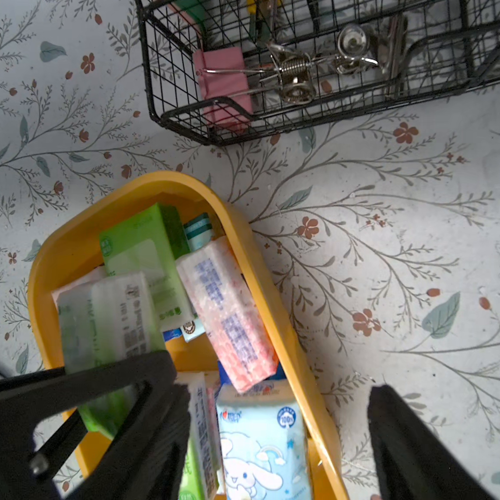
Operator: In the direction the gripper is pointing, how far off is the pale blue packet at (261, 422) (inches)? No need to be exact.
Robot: Around 2 in.
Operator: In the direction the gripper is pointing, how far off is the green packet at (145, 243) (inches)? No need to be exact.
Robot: Around 4 in.
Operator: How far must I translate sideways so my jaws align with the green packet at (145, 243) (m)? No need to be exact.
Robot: 0.09 m to the left.
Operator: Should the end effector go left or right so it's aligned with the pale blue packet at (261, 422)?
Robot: Left.
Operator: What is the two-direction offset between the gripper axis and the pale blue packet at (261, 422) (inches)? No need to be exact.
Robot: 1 in to the left, 3 in down.
